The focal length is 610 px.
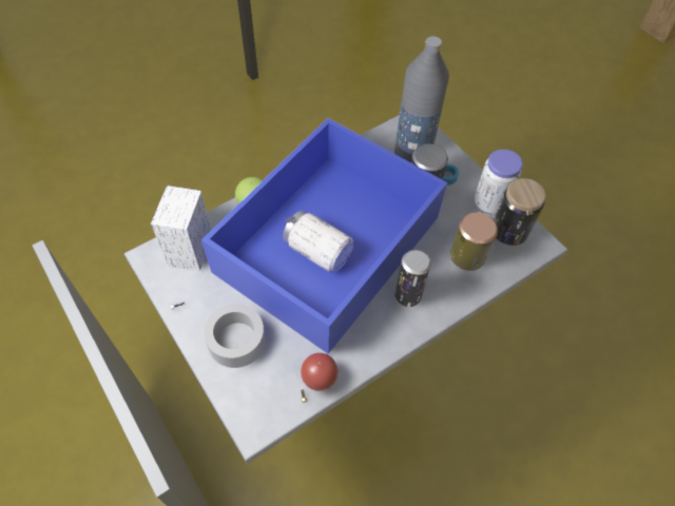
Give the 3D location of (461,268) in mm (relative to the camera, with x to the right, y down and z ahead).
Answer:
(254, 31, 1262)

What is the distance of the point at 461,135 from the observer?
2.484 meters

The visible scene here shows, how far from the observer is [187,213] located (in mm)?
1141

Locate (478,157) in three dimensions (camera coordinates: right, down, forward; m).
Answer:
(0.553, -0.375, 2.422)

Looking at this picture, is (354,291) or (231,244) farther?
(231,244)

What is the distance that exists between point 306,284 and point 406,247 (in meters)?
0.215

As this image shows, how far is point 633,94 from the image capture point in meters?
2.634

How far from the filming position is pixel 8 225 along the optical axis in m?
2.197

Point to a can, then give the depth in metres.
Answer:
[474, 240], 1.177 metres

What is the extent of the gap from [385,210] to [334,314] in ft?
1.167

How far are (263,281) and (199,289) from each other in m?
0.191

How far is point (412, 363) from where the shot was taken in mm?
1946

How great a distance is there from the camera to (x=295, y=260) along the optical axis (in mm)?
1267

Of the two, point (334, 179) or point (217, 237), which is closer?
point (217, 237)

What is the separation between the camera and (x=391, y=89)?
262.2cm

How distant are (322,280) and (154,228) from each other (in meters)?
0.345

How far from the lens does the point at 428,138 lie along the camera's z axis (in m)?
1.349

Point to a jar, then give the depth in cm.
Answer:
[519,211], 120.6 cm

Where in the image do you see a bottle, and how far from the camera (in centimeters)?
(422, 100), 125.0 centimeters
